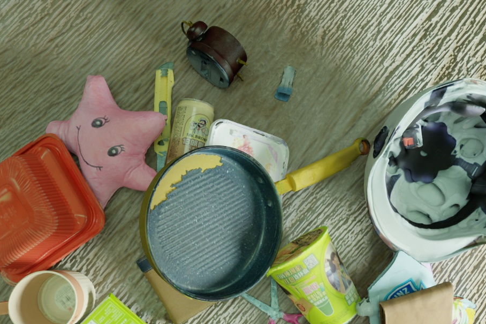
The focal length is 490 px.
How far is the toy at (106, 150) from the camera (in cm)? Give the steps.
Opposite edges: (58, 120), (144, 191)
Real size ≈ 16.3 cm
Apparent size = √((144 - 58)² + (191 - 120)²) = 112 px
Depth = focal length · real size / apparent size = 490 · 16.3 / 112 = 71.3 cm
